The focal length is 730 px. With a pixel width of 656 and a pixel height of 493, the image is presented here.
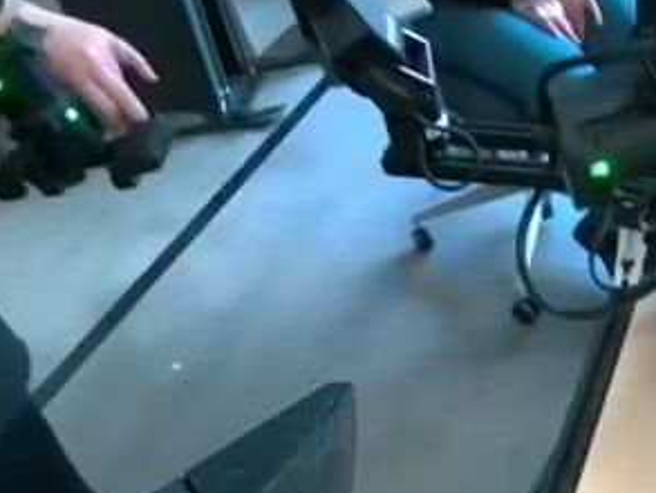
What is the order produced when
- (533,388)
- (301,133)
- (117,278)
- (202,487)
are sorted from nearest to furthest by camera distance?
(202,487) → (533,388) → (117,278) → (301,133)

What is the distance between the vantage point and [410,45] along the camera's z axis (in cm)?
68.0

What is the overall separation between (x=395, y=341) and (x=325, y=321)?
205 millimetres

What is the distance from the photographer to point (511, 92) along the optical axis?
51.48 inches

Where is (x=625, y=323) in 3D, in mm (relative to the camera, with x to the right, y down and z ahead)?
(224, 58, 515)

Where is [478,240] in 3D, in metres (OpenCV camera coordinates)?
(0.391, -0.015, 1.850)

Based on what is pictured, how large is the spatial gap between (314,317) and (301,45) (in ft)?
5.040

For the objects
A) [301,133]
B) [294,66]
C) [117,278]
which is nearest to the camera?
[117,278]

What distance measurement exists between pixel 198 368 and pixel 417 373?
550mm

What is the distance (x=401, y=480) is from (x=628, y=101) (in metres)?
1.161

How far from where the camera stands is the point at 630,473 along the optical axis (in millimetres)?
428

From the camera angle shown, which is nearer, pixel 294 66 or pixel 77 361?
pixel 77 361

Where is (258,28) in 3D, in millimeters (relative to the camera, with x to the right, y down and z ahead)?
(-242, -822, 2891)

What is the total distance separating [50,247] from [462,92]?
1527mm

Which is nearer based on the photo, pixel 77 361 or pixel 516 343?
pixel 516 343

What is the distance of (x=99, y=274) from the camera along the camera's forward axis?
2.244 meters

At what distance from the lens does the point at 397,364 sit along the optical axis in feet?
5.346

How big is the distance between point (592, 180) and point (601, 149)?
19mm

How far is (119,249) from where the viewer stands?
2304 millimetres

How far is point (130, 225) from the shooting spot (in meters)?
2.393

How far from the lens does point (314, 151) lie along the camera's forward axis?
7.877 ft

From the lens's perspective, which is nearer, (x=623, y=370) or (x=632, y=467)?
(x=632, y=467)

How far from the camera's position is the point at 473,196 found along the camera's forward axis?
1.880 meters
